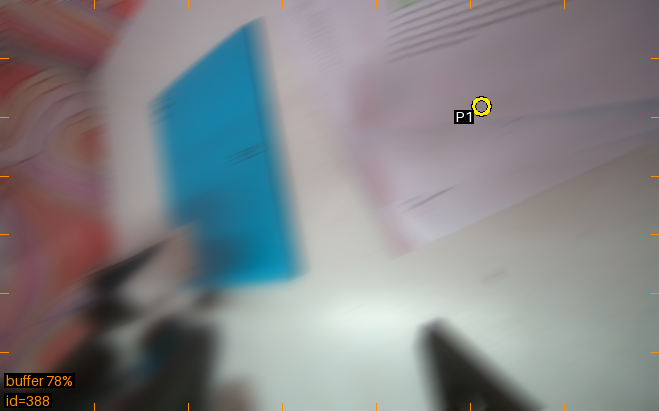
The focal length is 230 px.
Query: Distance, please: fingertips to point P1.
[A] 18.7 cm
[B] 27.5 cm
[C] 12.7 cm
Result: A
